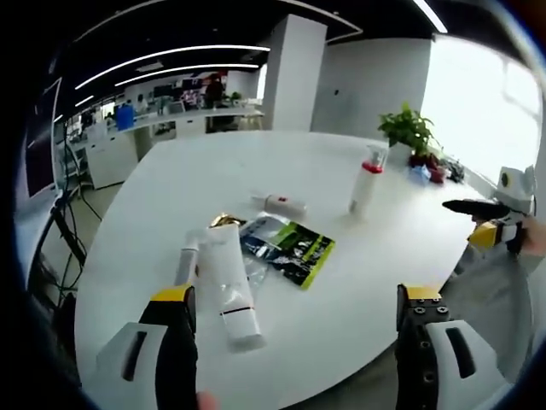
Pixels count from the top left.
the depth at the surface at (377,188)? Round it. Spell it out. fifty-five centimetres
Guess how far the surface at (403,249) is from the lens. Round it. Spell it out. thirty-two centimetres
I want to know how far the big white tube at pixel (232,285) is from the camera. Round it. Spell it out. nineteen centimetres
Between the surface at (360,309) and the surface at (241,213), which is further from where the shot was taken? the surface at (241,213)
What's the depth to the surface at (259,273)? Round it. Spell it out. twenty-five centimetres
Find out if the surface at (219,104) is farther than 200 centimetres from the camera yes
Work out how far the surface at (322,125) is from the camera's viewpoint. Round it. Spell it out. three hundred twenty-six centimetres
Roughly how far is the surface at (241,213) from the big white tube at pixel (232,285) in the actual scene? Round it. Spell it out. nineteen centimetres
